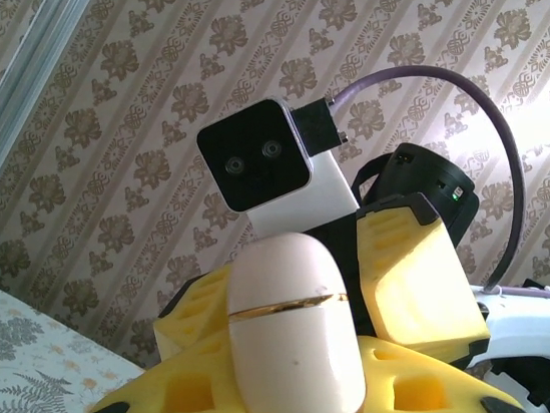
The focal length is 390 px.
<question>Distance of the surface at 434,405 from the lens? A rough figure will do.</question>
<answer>~7 centimeters</answer>
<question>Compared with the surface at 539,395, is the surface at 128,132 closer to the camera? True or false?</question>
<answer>False</answer>
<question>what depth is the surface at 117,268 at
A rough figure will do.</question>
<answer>~72 centimeters</answer>
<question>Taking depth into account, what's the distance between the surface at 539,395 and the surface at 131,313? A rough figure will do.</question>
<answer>~63 centimeters</answer>
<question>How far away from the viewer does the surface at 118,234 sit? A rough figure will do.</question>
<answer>~72 centimeters</answer>
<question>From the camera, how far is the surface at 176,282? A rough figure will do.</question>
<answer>~72 centimeters</answer>
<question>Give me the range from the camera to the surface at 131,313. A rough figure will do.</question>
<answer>~72 centimeters</answer>
